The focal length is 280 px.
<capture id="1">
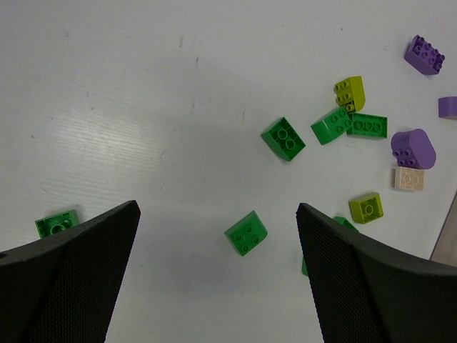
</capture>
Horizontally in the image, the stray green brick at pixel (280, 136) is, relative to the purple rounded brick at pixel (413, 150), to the left.
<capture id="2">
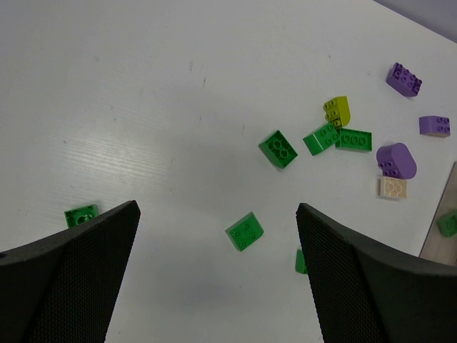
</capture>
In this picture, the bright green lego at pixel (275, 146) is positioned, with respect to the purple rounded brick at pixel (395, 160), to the left.
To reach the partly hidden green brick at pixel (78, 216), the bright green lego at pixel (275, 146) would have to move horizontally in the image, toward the left.
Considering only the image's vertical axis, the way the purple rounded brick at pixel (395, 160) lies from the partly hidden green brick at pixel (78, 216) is up.
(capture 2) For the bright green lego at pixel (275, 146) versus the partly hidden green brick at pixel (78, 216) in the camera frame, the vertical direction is up.
